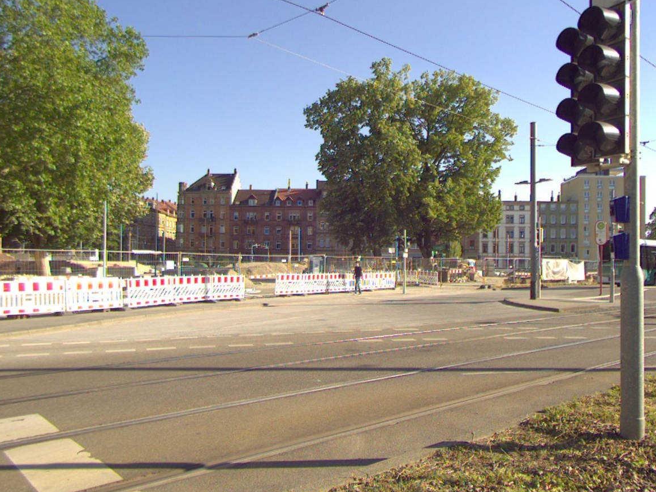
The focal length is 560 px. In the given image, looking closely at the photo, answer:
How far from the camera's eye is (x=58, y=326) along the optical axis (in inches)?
530

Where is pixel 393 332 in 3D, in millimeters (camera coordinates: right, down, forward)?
(1379, 1735, 11547)

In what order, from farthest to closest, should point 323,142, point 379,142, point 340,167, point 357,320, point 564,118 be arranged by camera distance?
point 323,142, point 340,167, point 379,142, point 357,320, point 564,118

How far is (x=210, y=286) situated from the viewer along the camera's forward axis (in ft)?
76.7

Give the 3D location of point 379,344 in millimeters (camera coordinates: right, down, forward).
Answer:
(931, 1695, 9996)

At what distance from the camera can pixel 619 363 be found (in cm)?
802

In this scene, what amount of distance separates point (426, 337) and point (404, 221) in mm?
43395

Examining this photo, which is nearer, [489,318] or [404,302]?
[489,318]

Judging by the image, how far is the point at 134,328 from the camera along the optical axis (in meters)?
12.3

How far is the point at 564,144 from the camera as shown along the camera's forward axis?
4.55m

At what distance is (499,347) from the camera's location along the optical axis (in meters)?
9.55

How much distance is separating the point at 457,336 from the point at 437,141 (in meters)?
46.7

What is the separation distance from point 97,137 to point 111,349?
22192 millimetres

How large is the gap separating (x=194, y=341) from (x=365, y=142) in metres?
42.2

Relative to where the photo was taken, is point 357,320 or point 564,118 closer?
point 564,118

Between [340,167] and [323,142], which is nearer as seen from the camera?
[340,167]

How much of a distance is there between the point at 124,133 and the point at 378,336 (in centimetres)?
2883

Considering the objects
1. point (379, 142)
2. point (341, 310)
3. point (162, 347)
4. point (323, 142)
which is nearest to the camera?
point (162, 347)

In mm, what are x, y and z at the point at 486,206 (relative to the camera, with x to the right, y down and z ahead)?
(15421, -3650, 53966)

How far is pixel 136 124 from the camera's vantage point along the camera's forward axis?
41016 millimetres

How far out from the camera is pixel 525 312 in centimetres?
1628

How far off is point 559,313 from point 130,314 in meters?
12.5

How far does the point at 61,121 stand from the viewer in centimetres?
2570
